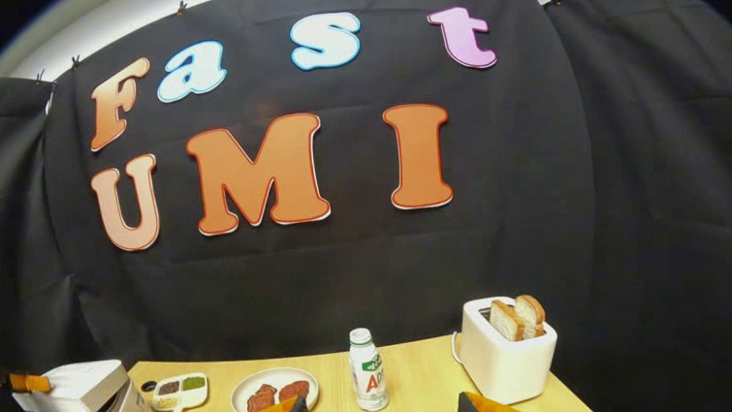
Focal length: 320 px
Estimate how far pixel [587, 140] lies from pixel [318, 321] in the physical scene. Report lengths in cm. About 106.7 cm, straight-line.
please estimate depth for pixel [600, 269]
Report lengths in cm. The camera is 76.0 cm from pixel [600, 269].
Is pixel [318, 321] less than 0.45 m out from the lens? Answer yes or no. no
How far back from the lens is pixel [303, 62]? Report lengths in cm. About 77.6 cm from the camera.
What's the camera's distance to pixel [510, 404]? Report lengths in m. Maybe 0.397 m.
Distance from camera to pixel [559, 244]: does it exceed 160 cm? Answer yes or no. no
